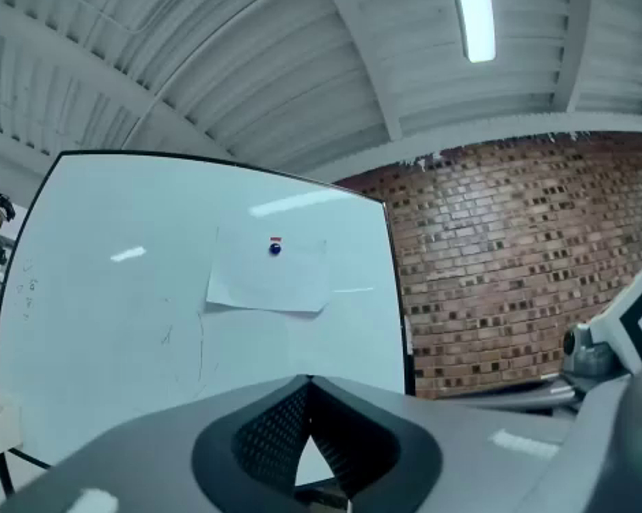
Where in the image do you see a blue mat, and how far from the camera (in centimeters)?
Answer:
There isn't a blue mat in this view.
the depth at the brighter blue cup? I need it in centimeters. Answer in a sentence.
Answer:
This photo doesn't show any brighter blue cup.
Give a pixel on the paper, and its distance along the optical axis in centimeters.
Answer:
(269, 270), 48.8cm
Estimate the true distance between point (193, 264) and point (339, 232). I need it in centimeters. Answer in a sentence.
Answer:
I get 40.5cm.
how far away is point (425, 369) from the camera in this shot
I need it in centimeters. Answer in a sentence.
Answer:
It's roughly 104.9cm from the lens.
